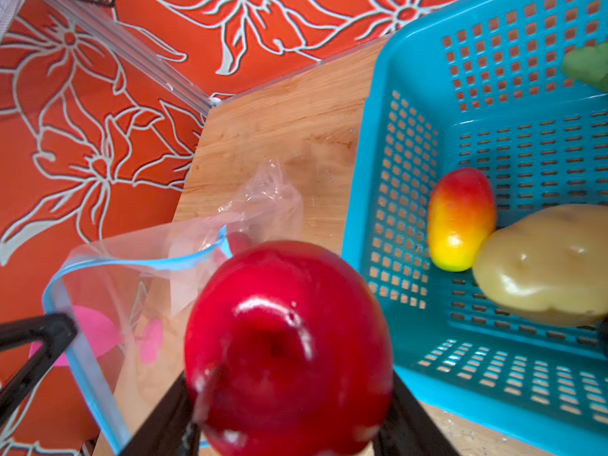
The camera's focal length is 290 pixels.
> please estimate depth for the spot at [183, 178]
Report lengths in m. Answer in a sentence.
Along the camera's viewing axis, the spot at [183, 178] is 0.701m out.
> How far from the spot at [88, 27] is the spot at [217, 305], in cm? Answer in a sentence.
The distance from the spot at [217, 305] to the spot at [88, 27] is 71.6cm.
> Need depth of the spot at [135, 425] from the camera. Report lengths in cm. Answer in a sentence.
The spot at [135, 425] sits 18.5cm from the camera.
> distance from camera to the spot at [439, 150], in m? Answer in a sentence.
Along the camera's viewing axis, the spot at [439, 150] is 0.295m out.
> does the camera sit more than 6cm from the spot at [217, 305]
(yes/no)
yes
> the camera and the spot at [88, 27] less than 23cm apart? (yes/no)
no
